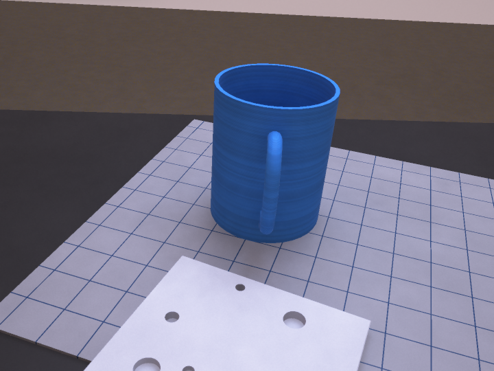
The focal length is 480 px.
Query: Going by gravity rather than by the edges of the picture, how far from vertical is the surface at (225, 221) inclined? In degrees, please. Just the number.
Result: 0
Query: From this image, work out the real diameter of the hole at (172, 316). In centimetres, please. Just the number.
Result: 1
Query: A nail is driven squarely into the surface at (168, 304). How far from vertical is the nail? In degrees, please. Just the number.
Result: 0
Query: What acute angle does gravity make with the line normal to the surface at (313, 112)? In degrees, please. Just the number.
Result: 90
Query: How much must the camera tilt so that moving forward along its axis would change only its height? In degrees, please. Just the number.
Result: 58
